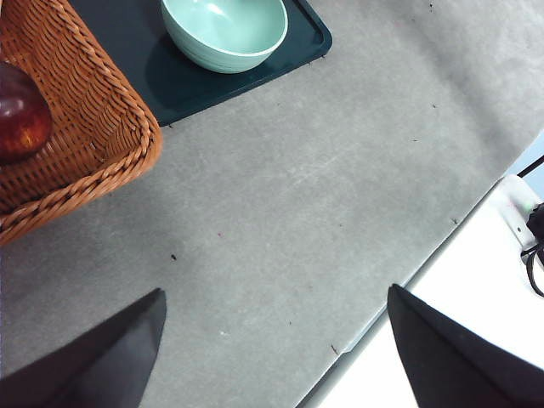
The camera sees the point at column 130, row 248 at a depth of 30.3 cm.
Measured from the camera, the point at column 162, row 53 is 37.7 cm away.
The point at column 367, row 274 is farther from the camera than the point at column 38, row 362 by 29.8 cm.
From where the picture was taken, the point at column 105, row 275 is about 29.0 cm away.
The camera is separated from the point at column 53, row 184 by 28.9 cm.
A string stretched from the point at column 130, row 248 to the point at column 53, row 184 would measure 7.2 cm.
From where the picture was taken, the point at column 45, row 337 is about 26.2 cm away.
The distance of the point at column 105, row 275 from the point at column 38, row 362 is about 22.5 cm.
